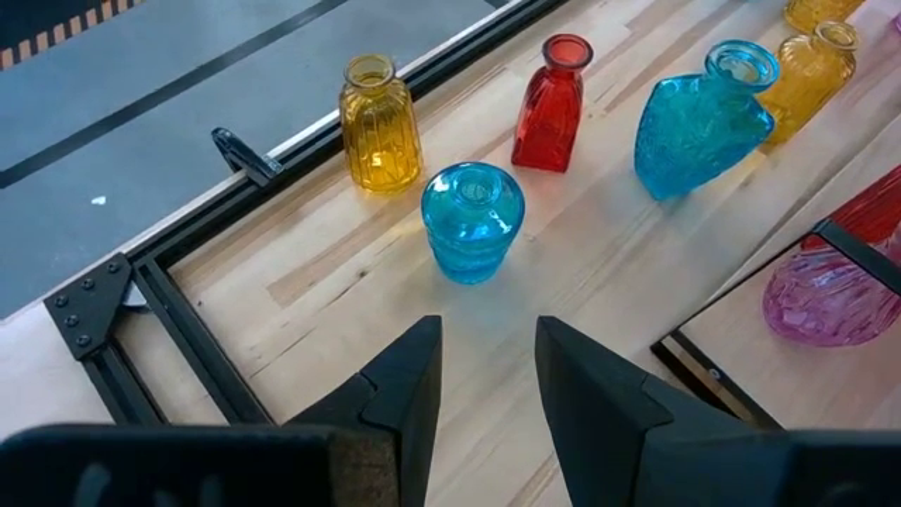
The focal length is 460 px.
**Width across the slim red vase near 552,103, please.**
4.4 cm

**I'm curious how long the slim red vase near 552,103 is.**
11.3 cm

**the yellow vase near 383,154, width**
5.5 cm

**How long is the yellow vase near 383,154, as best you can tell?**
11.0 cm

